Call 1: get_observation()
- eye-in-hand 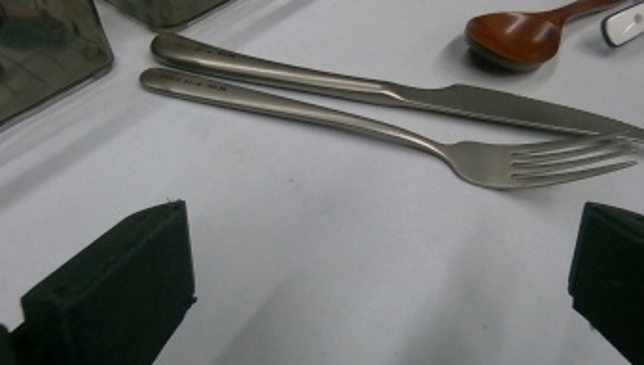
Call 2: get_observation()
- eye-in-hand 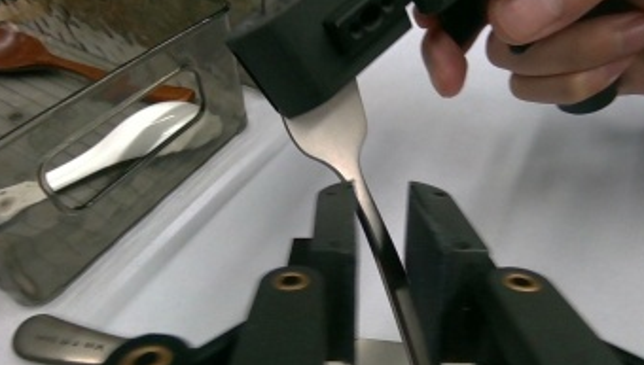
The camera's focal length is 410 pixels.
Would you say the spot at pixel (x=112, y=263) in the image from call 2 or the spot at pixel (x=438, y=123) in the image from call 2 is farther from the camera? The spot at pixel (x=438, y=123) in the image from call 2.
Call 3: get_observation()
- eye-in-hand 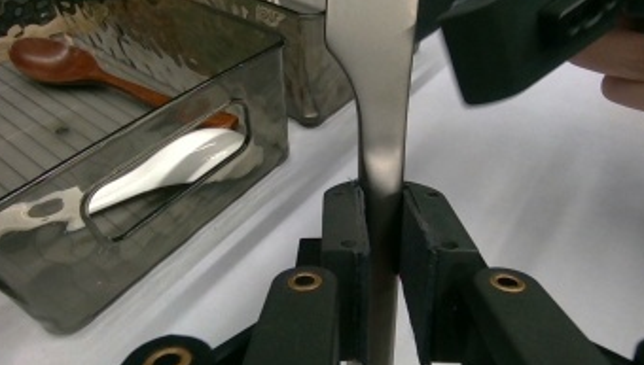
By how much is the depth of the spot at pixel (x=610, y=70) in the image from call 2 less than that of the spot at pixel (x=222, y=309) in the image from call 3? 3.7 cm.
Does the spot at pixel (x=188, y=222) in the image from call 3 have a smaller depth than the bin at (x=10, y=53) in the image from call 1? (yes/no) No.
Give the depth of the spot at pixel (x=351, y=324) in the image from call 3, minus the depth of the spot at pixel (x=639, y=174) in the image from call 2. -15.3 cm.
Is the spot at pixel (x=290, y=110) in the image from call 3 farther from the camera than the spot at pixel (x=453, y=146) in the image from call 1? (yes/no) Yes.
